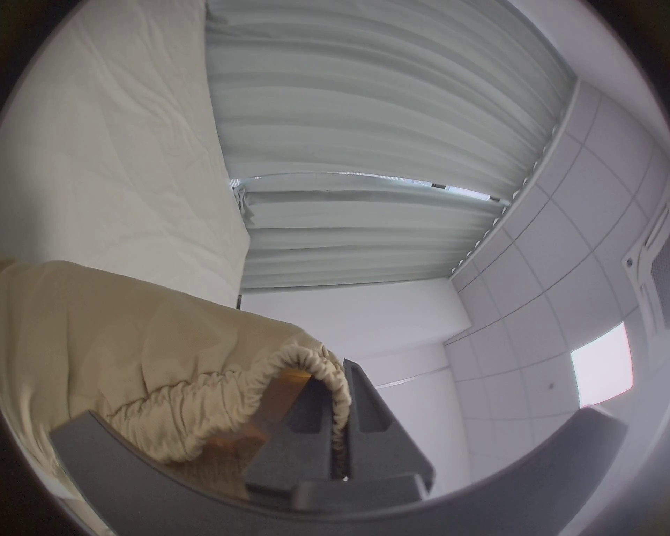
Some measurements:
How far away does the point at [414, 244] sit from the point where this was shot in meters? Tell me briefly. It's about 1.72 m away.
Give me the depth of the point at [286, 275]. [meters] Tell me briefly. It's about 1.83 m away.
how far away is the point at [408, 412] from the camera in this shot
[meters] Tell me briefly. Maybe 1.97 m.
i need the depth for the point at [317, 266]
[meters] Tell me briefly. Estimated at 1.79 m.
